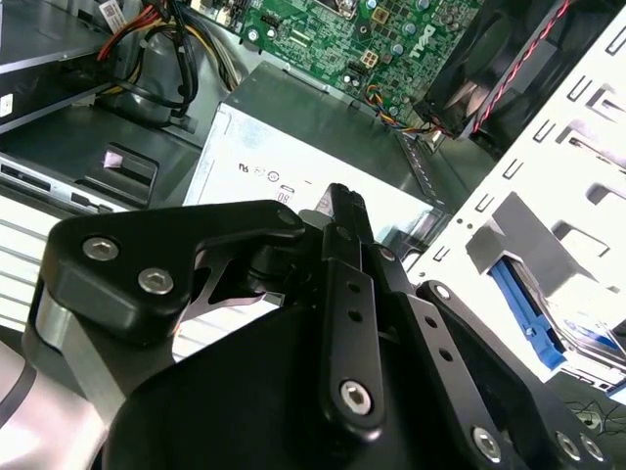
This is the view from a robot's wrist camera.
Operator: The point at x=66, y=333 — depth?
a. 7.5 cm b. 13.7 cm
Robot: a
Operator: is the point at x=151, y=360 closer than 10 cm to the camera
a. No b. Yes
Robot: b
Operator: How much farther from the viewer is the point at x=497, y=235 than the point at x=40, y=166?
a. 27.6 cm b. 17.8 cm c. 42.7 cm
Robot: b
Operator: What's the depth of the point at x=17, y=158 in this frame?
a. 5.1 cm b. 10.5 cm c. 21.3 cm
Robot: c
